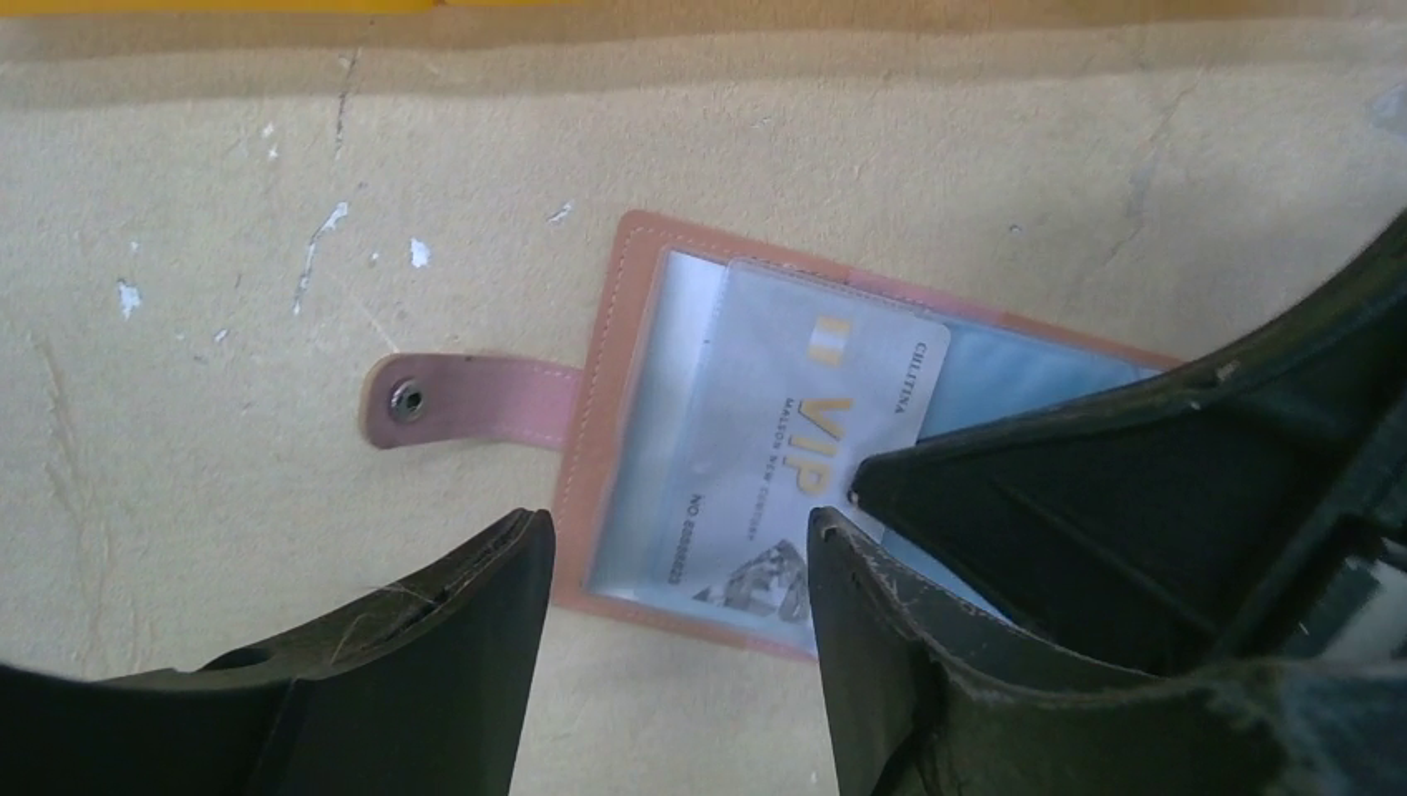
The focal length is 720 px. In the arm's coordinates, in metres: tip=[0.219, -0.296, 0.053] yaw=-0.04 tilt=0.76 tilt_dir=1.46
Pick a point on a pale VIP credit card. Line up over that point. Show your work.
Pale VIP credit card: pixel (823, 355)
Spot straight below the gripper: (673, 489)
Error right in the image ≈ 0.039 m
Error up in the image ≈ 0.036 m
Image right, in the arm's axes = (cos(yaw), sin(yaw)) = (cos(-0.04), sin(-0.04)) = (0.999, -0.040)
Image up, in the arm's axes = (-sin(yaw), cos(yaw)) = (0.040, 0.999)
Move = error right × image right + error up × image up = 0.039 × (0.999, -0.040) + 0.036 × (0.040, 0.999) = (0.040, 0.034) m
Target = tip + move = (0.219, -0.296) + (0.040, 0.034) = (0.259, -0.262) m
Distance to move = √(0.040² + 0.034²) = 0.052 m
Lined up to begin with (within 0.02 m)? 0.052 ≥ 0.02, so no
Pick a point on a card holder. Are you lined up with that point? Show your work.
Card holder: pixel (745, 324)
Spot straight below the gripper: (673, 489)
Error right in the image ≈ 0.018 m
Error up in the image ≈ 0.043 m
Image right, in the arm's axes = (cos(yaw), sin(yaw)) = (cos(-0.04), sin(-0.04)) = (0.999, -0.040)
Image up, in the arm's axes = (-sin(yaw), cos(yaw)) = (0.040, 0.999)
Move = error right × image right + error up × image up = 0.018 × (0.999, -0.040) + 0.043 × (0.040, 0.999) = (0.020, 0.042) m
Target = tip + move = (0.219, -0.296) + (0.020, 0.042) = (0.239, -0.254) m
Distance to move = √(0.020² + 0.042²) = 0.047 m
Lined up (within 0.02 m)? 0.047 ≥ 0.02, so no
